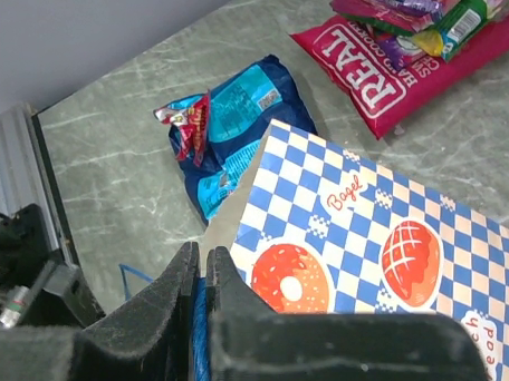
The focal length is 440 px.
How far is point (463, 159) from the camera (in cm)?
48.5
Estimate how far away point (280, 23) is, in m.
0.626
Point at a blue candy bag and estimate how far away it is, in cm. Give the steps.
Pixel: (261, 94)
Edges: (179, 166), (304, 106)
Apparent size = √((304 - 179)² + (166 - 106)²) = 139 px
Real size ≈ 16.8 cm
Depth = focal length · real size / apparent size = 440 · 16.8 / 139 = 53.2 cm
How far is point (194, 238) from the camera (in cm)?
54.1
